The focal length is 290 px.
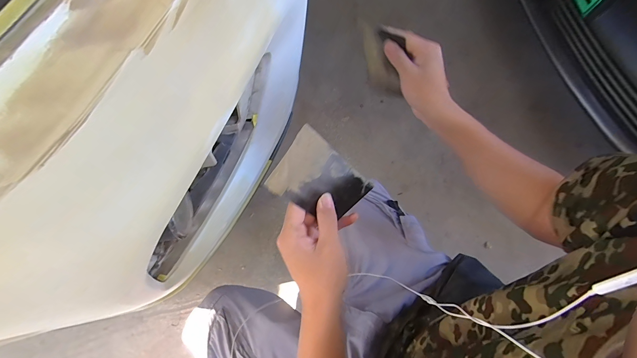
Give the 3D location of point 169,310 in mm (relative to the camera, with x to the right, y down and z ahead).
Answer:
(-430, 381, 829)

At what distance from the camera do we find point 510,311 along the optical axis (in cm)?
30.0

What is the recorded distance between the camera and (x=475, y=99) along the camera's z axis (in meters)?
1.158

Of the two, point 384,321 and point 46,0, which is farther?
point 384,321

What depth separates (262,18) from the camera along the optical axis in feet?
1.127

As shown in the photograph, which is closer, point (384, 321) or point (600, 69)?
point (384, 321)

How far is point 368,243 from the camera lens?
0.552 meters

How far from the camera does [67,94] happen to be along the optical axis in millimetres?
184

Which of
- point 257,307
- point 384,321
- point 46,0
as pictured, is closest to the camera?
point 46,0

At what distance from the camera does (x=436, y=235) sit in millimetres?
907

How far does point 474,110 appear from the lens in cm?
118.7

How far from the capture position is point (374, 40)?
43.4cm

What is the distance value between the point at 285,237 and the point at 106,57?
0.694 feet

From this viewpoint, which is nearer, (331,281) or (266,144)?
(331,281)

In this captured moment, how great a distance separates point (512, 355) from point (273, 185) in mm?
256

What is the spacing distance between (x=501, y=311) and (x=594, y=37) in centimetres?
81.6

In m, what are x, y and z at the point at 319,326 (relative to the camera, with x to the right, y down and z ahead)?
(0.001, 0.160, 0.310)

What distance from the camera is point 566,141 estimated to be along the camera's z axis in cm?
99.7

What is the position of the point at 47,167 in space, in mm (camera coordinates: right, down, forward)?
(-173, -7, 183)

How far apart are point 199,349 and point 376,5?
5.261 ft

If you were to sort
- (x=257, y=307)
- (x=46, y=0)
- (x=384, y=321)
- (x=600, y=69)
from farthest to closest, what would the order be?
(x=600, y=69) → (x=257, y=307) → (x=384, y=321) → (x=46, y=0)

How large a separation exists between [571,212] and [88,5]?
502mm

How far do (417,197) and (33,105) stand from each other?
0.896 meters
